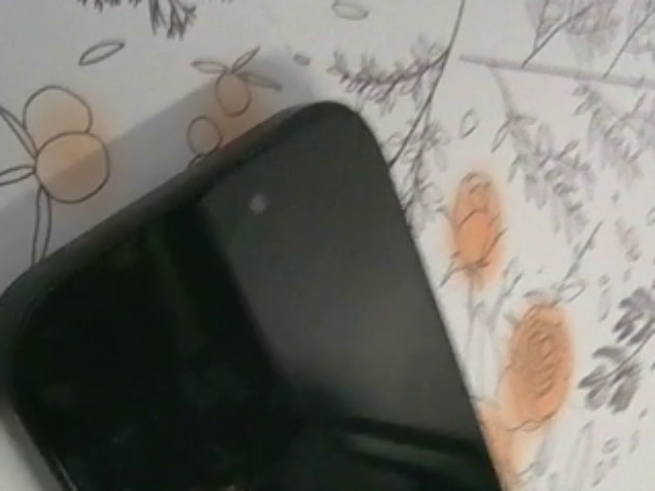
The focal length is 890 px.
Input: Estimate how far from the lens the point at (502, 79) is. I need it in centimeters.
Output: Estimated at 19.2 cm.
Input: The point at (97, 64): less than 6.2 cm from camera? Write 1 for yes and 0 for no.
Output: 0
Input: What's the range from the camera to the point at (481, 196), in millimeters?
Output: 186 mm, roughly.
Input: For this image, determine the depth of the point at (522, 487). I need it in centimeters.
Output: Looks like 19.4 cm.
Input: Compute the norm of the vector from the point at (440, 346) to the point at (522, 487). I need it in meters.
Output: Somewhere around 0.056 m.
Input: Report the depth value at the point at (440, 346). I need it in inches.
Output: It's 6.2 in away.
